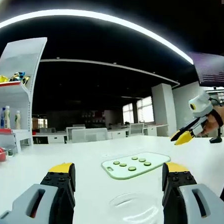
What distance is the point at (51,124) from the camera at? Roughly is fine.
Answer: approx. 378 cm
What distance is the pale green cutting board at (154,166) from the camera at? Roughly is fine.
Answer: approx. 34 cm
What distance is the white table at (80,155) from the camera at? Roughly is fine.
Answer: approx. 59 cm
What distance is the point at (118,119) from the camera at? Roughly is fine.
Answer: approx. 505 cm
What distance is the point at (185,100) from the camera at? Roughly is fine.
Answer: approx. 420 cm
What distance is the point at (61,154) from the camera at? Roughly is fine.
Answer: approx. 59 cm
